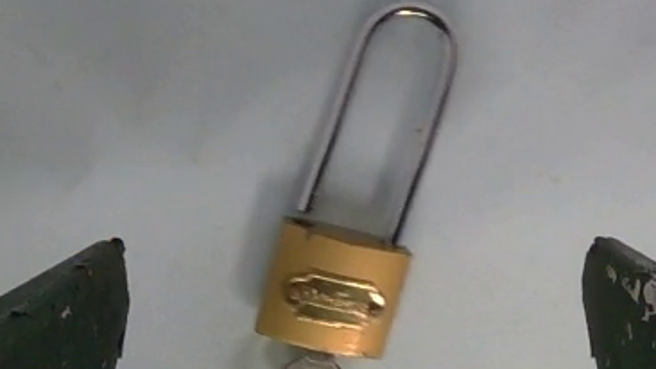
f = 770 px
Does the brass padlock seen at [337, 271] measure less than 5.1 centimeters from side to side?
Yes
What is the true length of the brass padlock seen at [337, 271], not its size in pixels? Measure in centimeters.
Approx. 7.9 centimeters
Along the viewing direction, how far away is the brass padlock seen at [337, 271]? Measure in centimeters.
Approx. 16.7 centimeters
